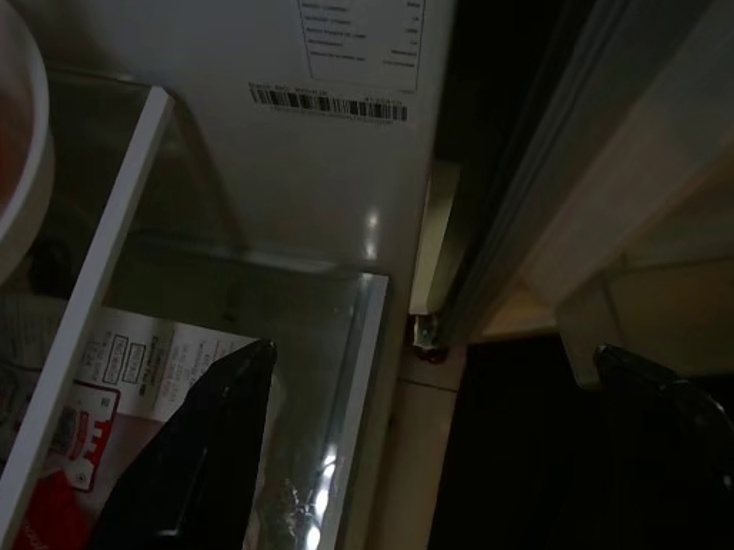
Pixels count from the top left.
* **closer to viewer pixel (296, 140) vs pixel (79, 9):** pixel (79, 9)
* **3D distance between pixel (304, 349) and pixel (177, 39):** 250 millimeters
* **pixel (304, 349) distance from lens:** 424 millimeters
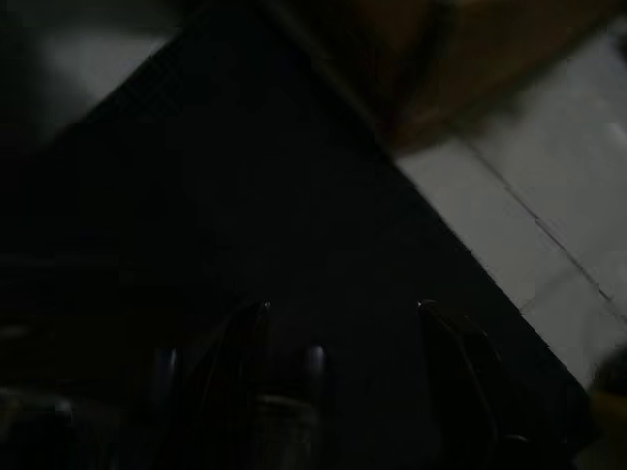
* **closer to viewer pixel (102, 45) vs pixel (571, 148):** pixel (571, 148)
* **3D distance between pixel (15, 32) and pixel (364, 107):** 714 millimeters
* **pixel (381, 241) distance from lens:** 630 millimeters
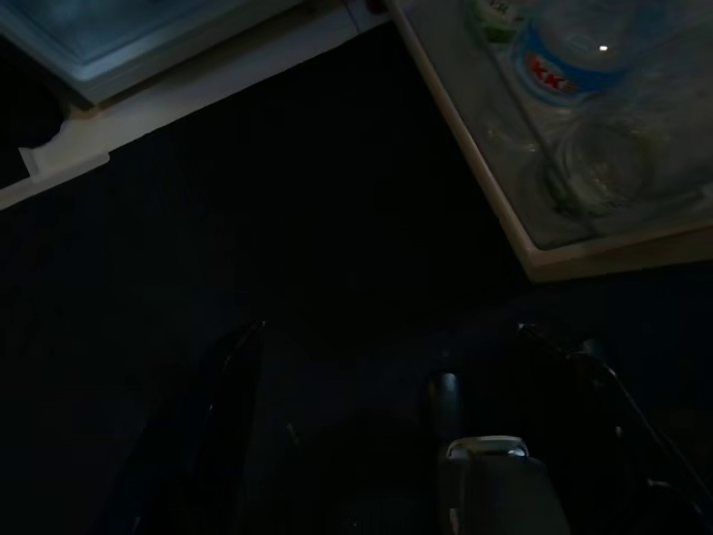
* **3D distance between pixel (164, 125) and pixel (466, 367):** 553 millimeters
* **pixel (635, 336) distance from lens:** 609 millimeters
